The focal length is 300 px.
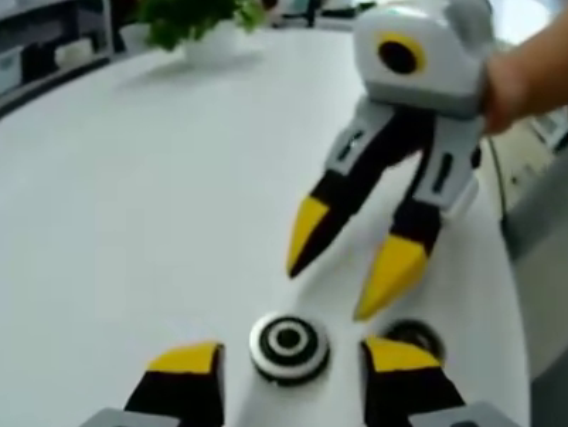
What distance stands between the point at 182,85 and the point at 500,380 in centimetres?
69.7

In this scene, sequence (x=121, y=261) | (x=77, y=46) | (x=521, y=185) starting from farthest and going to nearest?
1. (x=77, y=46)
2. (x=521, y=185)
3. (x=121, y=261)

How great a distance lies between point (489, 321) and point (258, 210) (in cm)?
20.7

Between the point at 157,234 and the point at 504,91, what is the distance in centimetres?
29.5

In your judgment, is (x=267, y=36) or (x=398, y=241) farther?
(x=267, y=36)

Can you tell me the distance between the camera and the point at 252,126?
39.9 centimetres

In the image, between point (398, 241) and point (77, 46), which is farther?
point (77, 46)

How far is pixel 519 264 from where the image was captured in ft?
0.73

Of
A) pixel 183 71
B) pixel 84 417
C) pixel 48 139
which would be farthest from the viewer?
pixel 183 71

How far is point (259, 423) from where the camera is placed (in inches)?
5.06

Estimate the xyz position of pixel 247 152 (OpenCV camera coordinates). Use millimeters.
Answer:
(-43, -70, 342)

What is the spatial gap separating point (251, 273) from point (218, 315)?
4.0 cm

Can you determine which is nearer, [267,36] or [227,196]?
[227,196]

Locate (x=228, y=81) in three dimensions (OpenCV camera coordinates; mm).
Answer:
(-119, -282, 597)

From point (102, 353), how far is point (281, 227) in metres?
0.17

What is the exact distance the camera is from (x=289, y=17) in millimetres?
1645

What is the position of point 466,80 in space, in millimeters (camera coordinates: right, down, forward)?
(95, -68, 124)

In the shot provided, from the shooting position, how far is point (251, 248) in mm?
226

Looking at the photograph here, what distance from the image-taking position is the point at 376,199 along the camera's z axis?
27.3cm

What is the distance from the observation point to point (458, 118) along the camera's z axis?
149 millimetres

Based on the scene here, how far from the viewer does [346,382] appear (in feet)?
0.48

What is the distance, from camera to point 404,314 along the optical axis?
0.587ft

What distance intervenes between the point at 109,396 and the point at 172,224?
151mm
